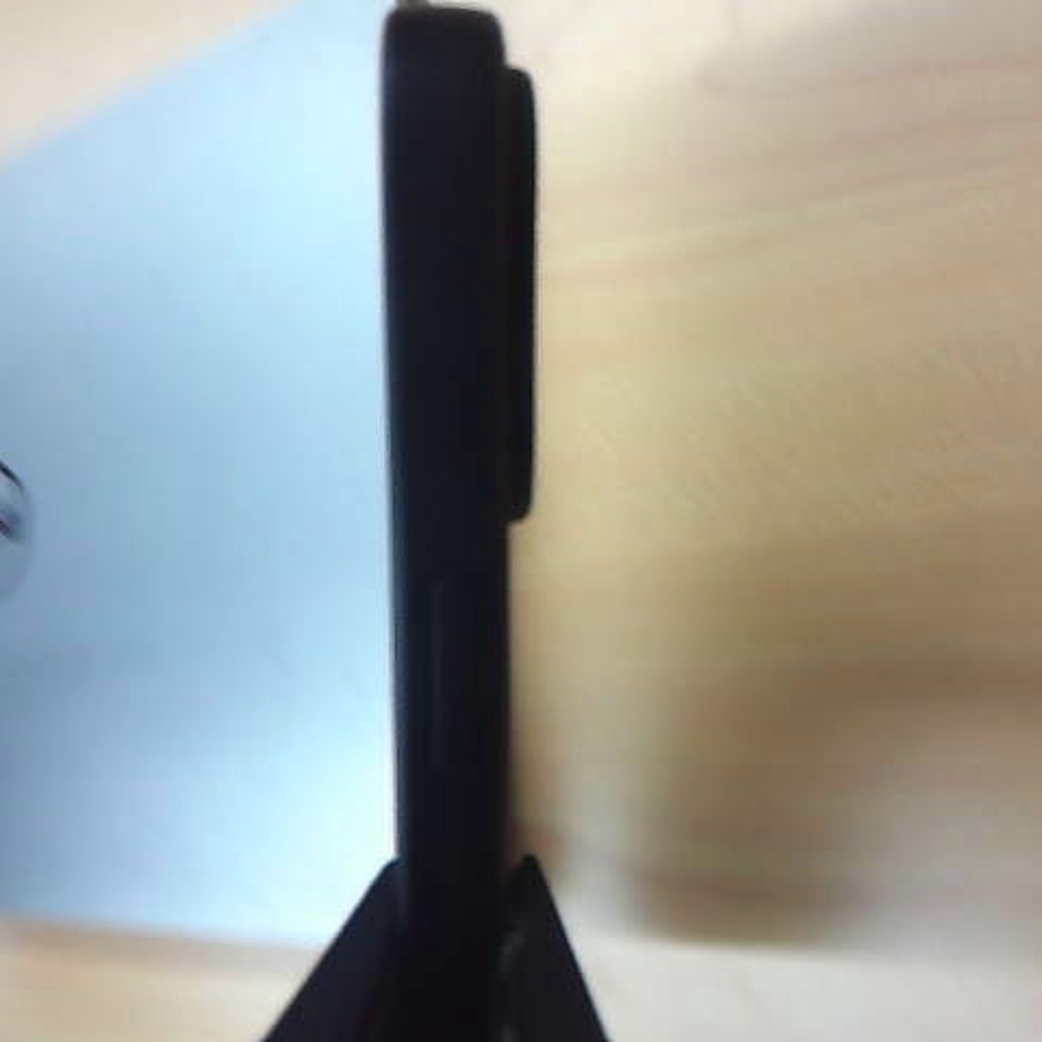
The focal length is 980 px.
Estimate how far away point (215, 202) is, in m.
0.25
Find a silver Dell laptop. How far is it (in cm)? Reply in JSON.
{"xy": [124, 498], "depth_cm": 26.2}
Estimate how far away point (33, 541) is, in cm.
28.1
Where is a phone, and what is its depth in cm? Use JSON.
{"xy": [456, 109], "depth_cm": 7.4}
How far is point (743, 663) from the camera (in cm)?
19.5
